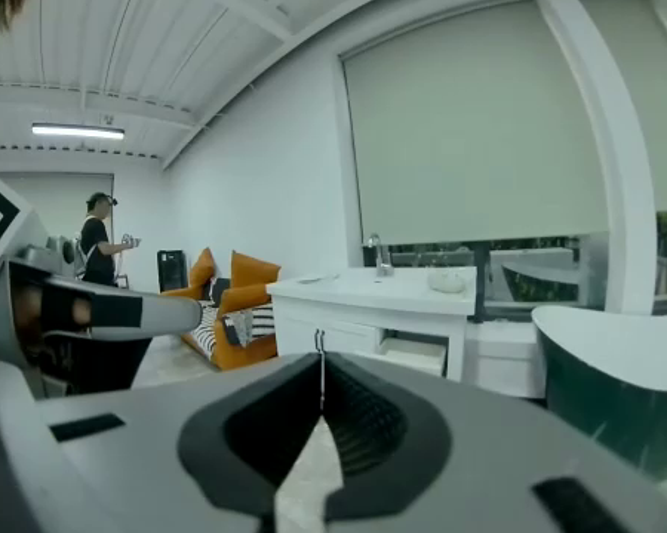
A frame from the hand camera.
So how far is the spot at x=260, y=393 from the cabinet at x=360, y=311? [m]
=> 0.896 m
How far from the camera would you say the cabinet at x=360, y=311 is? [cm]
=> 94.1 cm
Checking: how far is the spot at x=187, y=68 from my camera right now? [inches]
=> 57.4 in
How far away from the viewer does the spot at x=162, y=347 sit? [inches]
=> 77.8 in
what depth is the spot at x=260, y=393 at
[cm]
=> 6.9 cm
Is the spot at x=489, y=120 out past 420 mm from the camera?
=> Yes
